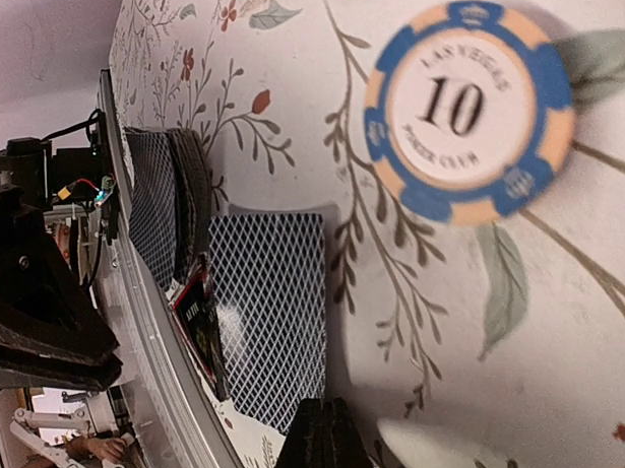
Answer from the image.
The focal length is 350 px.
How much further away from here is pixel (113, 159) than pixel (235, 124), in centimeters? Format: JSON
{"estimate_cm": 21.7}
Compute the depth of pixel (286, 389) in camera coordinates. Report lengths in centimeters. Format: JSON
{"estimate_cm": 10.8}
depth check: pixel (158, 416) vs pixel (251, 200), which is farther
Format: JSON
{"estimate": "pixel (158, 416)"}
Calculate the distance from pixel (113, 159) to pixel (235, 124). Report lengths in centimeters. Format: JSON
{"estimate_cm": 29.5}
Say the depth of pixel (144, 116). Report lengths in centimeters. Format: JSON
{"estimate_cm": 22.5}
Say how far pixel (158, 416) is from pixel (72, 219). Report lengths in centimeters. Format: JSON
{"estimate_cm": 56.7}
